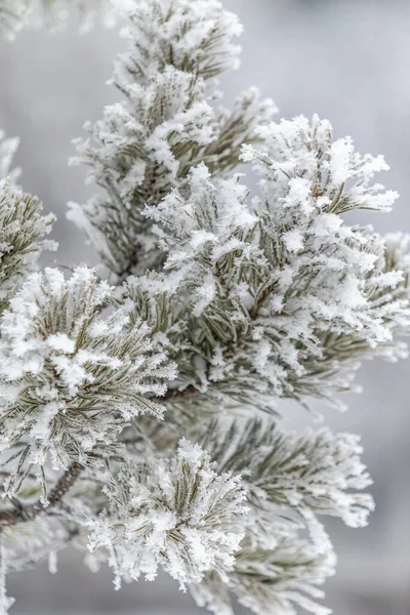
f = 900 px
What depth does the camera see the snow-covered tip of branch located at x=295, y=468 at? (Unit: cm) Digits only.

47.9

